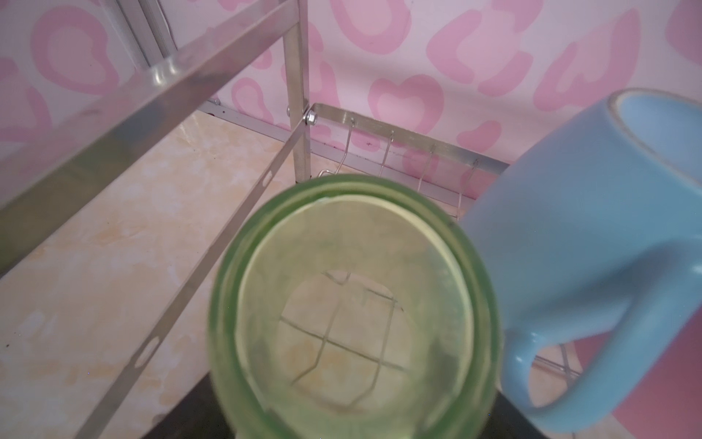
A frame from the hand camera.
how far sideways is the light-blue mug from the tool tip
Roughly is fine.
right 8 cm
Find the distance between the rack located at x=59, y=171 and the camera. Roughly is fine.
approx. 6 cm
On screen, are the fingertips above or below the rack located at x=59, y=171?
below
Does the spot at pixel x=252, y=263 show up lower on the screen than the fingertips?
no
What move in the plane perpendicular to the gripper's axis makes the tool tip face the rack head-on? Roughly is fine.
left 7 cm; up 7 cm
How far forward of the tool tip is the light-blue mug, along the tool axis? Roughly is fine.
approx. 1 cm
